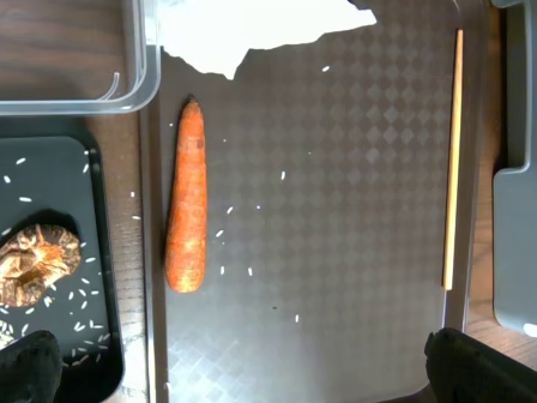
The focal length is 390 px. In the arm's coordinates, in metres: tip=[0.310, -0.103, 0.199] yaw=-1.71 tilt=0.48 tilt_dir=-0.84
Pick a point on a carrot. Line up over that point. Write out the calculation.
Carrot: pixel (187, 228)
Where the gripper would land: (158, 232)
Error right in the picture ≈ 0.019 m
Error up in the picture ≈ 0.005 m
Picture right, in the arm's axes = (cos(yaw), sin(yaw)) = (cos(-1.71), sin(-1.71)) = (-0.139, -0.990)
Picture up, in the arm's axes = (-sin(yaw), cos(yaw)) = (0.990, -0.139)
Move = error right · picture right + error up · picture up = 0.019 · (-0.139, -0.990) + 0.005 · (0.990, -0.139) = (0.002, -0.020) m
New position = tip + move = (0.310, -0.103) + (0.002, -0.020) = (0.312, -0.123) m
Distance to move = √(0.002² + (-0.020)²) = 0.02010 m
Lined up before the move (within 0.02 m)? 0.02010 ≥ 0.02, so no
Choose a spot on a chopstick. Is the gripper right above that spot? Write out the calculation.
Chopstick: pixel (459, 37)
Where the gripper would land: (158, 232)
Error right in the picture ≈ 0.269 m
Error up in the picture ≈ 0.170 m
Picture right, in the arm's axes = (cos(yaw), sin(yaw)) = (cos(-1.71), sin(-1.71)) = (-0.139, -0.990)
Picture up, in the arm's axes = (-sin(yaw), cos(yaw)) = (0.990, -0.139)
Move = error right · picture right + error up · picture up = 0.269 · (-0.139, -0.990) + 0.170 · (0.990, -0.139) = (0.131, -0.290) m
New position = tip + move = (0.310, -0.103) + (0.131, -0.290) = (0.441, -0.393) m
Distance to move = √(0.131² + (-0.290)²) = 0.318 m
Lined up (within 0.02 m)? 0.318 ≥ 0.02, so no
